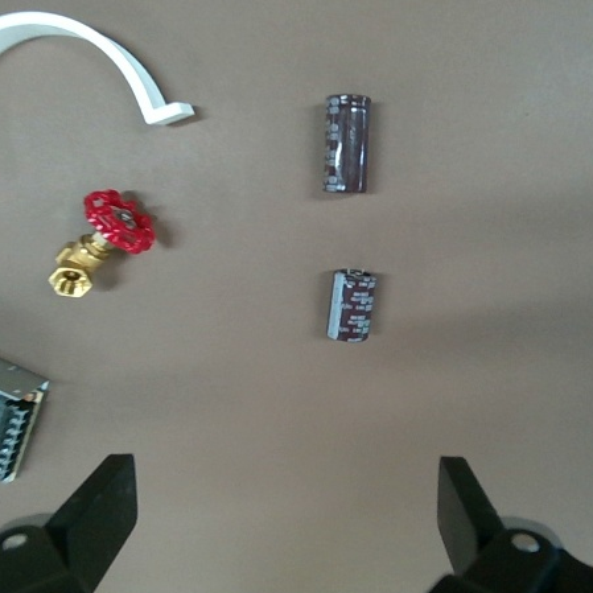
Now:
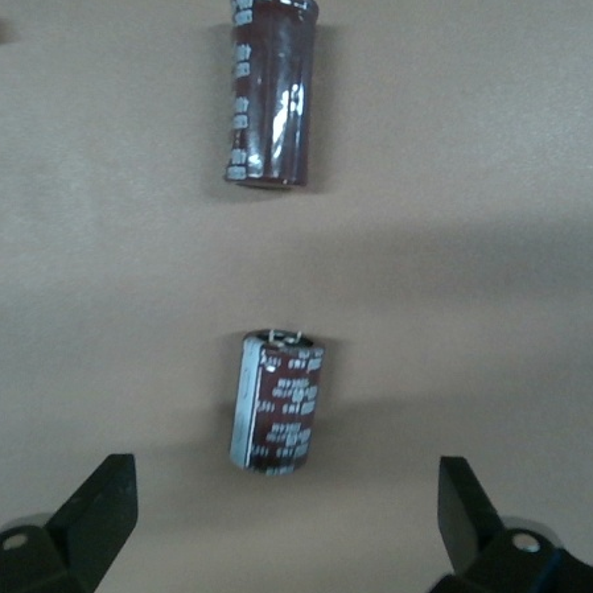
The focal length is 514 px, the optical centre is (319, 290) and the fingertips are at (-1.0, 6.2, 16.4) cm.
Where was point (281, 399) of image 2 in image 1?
[355, 302]
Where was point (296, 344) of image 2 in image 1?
[361, 275]
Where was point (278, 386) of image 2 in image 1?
[353, 295]
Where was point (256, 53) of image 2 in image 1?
[341, 128]
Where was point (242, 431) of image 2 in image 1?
[334, 320]
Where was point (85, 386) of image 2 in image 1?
[246, 300]
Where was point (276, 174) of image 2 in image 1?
[351, 189]
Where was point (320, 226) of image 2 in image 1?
[373, 211]
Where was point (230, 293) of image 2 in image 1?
[324, 249]
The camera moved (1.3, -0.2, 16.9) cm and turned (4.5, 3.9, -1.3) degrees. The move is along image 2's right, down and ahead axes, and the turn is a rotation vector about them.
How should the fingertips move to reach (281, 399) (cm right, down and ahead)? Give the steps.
Match in image 1: (355, 302)
Lens distortion: small
Corrected for the turn = (355, 302) rotated by (-4.5, -3.9, 1.3) degrees = (319, 343)
Parallax in y = 343 - 399 = -56 px
Pixels from centre = 343 - 290 = 53 px
Depth = (focal length × move down - pixels from centre × move ahead) / parallax = (514 × (-0.2) - 53 × 16.9) / (-56) = (-102.8 - 895.7) / (-56) = -998.5 / (-56) = 17.8 cm
Right of the camera = (x - centre x) × depth / focal length = (281 - 319) × 17.8 / 514 = -1.3 cm
Down from the camera = (y - centre y) × depth / focal length = (399 - 290) × 17.8 / 514 = 3.8 cm
Offset = (right, down, depth) - fingertips = (-1.3, 3.8, 17.8) - (-1.0, 6.2, 16.4) = (-0.3, -2.4, 1.4) cm
Would the fingertips close on that exact spot? no
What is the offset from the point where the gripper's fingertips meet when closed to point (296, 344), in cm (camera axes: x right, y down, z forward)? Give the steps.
Match in image 1: (361, 275)
Lens distortion: small
Corrected for the turn = (361, 275) rotated by (-4.5, -3.9, 1.3) degrees = (326, 316)
Parallax in x = 326 - 296 = 30 px
Pixels from centre = 326 - 319 = 7 px
Depth = (focal length × move right - pixels from centre × move ahead) / parallax = (514 × 1.3 - 7 × 16.9) / 30 = (668.2 - 118.3) / 30 = 549.9 / 30 = 18.3 cm
Right of the camera = (x - centre x) × depth / focal length = (296 - 319) × 18.3 / 514 = -0.8 cm
Down from the camera = (y - centre y) × depth / focal length = (344 - 290) × 18.3 / 514 = 1.9 cm
Offset = (right, down, depth) - fingertips = (-0.8, 1.9, 18.3) - (-1.0, 6.2, 16.4) = (0.2, -4.3, 1.9) cm
Would the fingertips close on that exact spot? no
